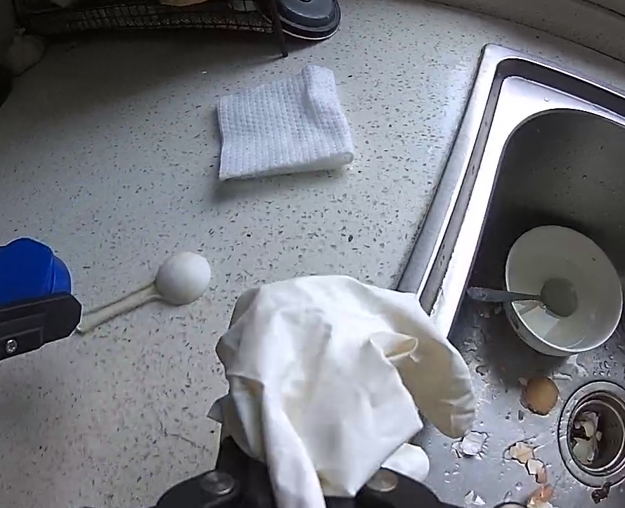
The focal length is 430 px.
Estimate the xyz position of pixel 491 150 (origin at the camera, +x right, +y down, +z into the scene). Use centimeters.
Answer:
(11.5, -6.7, 25.5)

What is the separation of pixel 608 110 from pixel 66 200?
0.419m

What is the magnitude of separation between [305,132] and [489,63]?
6.34 inches

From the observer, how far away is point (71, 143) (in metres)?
0.306

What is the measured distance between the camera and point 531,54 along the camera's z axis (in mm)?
306

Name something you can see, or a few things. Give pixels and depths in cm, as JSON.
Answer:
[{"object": "white bowl", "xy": [596, 299], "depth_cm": 34.5}, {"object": "sink", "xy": [495, 103], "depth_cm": 27.8}, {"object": "crumpled cream glove", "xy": [334, 377], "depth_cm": 8.9}]

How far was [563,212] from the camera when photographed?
0.360 meters

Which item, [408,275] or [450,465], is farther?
[450,465]

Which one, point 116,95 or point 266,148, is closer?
point 266,148

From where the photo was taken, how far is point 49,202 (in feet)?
0.894

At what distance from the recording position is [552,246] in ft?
1.212

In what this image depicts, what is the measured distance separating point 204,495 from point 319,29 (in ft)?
1.124

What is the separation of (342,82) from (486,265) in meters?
0.200

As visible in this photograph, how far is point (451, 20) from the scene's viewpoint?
33.9 cm

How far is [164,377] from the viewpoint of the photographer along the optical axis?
194 mm

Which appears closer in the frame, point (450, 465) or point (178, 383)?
point (178, 383)

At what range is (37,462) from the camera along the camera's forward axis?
0.570 feet

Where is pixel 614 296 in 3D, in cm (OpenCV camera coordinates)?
(28.2, 3.4, 32.9)
